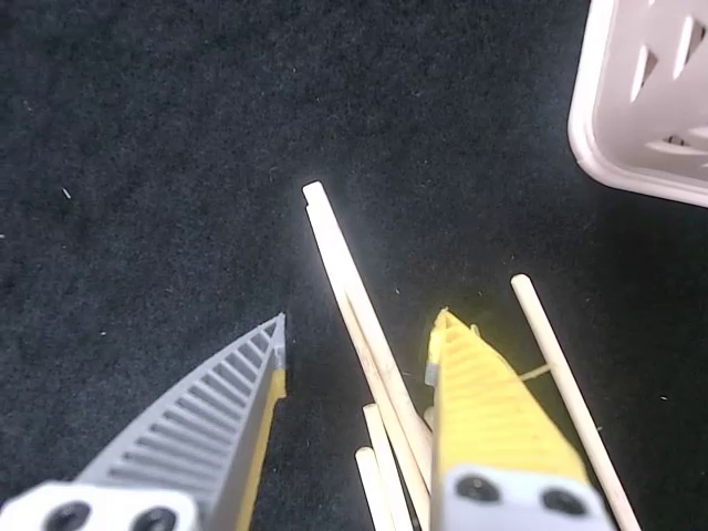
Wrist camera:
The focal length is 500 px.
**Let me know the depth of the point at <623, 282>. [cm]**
about 16.4 centimeters

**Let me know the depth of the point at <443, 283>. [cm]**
about 16.1 centimeters

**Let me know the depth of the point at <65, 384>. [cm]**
about 15.6 centimeters

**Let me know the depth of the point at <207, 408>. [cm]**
about 10.1 centimeters

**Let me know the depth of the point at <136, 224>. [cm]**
about 15.8 centimeters

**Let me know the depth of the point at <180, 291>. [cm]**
about 15.8 centimeters

